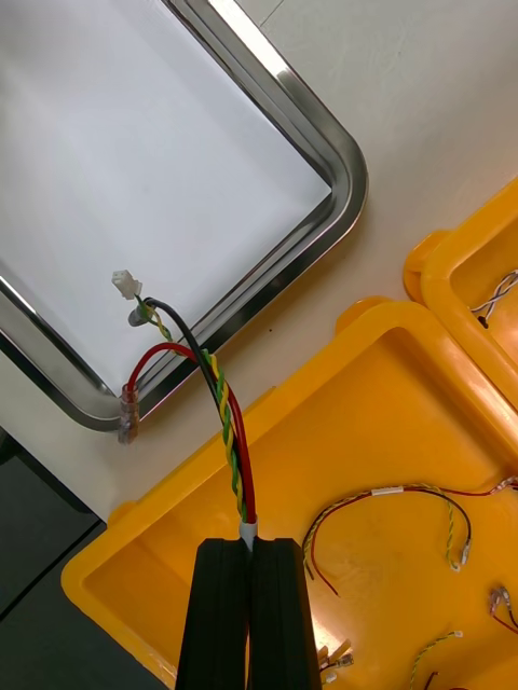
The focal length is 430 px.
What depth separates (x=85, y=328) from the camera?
31.1 cm

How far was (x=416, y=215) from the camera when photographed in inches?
10.86

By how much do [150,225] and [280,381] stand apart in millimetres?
142

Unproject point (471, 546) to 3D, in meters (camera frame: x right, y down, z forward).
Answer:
(0.172, 0.157, 0.327)

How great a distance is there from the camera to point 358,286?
0.952 feet

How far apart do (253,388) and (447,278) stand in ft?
0.505

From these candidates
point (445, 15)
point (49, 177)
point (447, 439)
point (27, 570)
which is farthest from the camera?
point (27, 570)

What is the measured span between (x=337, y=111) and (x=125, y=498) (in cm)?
32.7

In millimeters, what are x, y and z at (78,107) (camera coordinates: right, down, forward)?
(-112, -155, 275)

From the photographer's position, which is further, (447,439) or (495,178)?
(447,439)

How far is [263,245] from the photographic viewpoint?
28.6cm

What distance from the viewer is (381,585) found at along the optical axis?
0.344 meters

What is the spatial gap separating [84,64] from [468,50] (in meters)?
0.236

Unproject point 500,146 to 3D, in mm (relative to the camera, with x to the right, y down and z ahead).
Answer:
(155, -124, 262)

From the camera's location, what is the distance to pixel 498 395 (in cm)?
23.4

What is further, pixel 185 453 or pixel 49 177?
pixel 185 453

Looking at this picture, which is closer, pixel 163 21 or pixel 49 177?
pixel 163 21

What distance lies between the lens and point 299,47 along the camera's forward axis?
258 millimetres

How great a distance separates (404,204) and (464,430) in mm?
166

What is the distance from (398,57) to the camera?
0.835 feet

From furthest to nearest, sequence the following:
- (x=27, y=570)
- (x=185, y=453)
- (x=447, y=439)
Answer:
(x=27, y=570) > (x=185, y=453) > (x=447, y=439)

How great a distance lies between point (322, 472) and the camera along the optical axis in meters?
0.324

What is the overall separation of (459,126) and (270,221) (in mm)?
130
